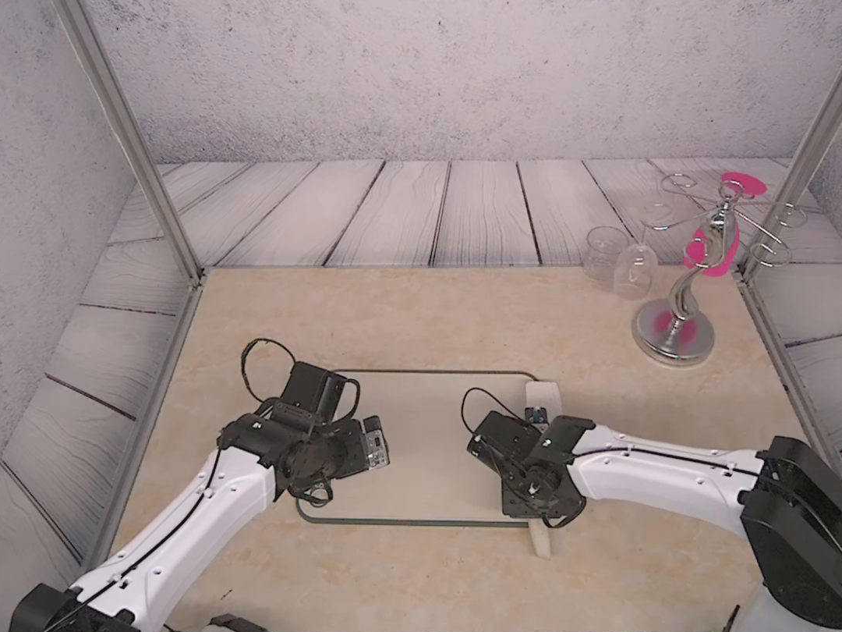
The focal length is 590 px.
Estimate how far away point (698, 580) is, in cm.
83.5
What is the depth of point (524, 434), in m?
0.697
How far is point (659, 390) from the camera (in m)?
1.045
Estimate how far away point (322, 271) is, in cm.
125.3
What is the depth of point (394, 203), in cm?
114.6
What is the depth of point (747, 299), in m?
1.209
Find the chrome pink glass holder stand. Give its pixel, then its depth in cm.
(665, 332), 111.8 cm
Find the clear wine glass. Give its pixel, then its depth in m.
(635, 267), 1.032 m
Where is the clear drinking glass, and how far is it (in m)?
(601, 243), 1.219 m
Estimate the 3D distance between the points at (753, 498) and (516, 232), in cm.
80.3
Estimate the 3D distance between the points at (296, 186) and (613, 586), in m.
0.867
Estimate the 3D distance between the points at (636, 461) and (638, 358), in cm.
56.7
